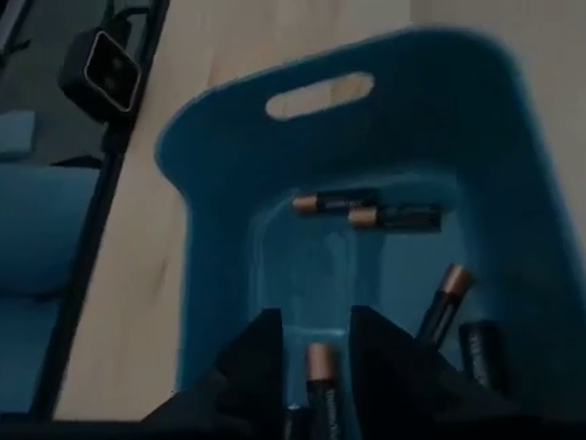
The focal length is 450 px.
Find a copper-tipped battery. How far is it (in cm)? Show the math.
Location: (331, 202)
Endpoints: (292, 201), (376, 201)
Size in the image = 376 − 292 = 84 px
Physical size ≈ 4.4 cm
Depth = focal length × physical size / size in the image = 450 × 4.4 / 84 = 23.6 cm
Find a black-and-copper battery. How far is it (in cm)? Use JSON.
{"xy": [322, 372], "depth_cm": 20.0}
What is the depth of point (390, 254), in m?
0.218
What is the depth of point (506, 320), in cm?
18.1
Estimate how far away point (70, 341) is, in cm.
27.6
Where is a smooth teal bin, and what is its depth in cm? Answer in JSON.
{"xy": [434, 142], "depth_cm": 20.3}
